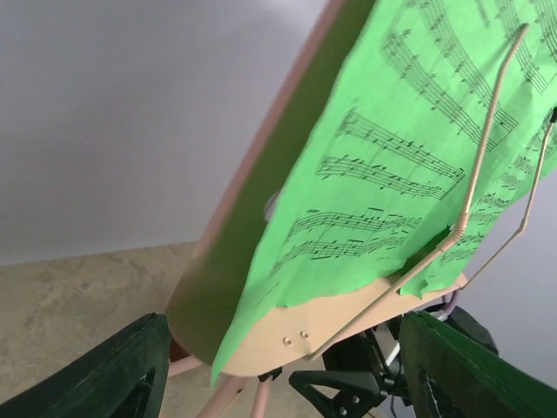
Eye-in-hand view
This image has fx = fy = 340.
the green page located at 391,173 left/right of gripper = Right.
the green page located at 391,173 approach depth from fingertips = 9.0 centimetres.
